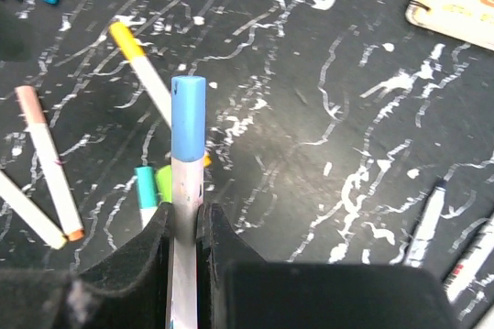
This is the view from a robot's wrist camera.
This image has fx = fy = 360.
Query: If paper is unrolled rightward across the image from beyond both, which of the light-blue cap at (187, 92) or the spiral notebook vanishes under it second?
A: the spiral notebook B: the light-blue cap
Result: A
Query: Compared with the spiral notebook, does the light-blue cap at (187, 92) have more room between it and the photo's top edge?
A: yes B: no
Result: A
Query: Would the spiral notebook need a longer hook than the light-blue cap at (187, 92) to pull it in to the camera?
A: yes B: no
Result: A
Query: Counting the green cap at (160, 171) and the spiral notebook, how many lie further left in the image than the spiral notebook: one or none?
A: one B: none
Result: A
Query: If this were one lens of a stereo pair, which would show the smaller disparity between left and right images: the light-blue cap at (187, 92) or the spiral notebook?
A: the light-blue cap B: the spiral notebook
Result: B
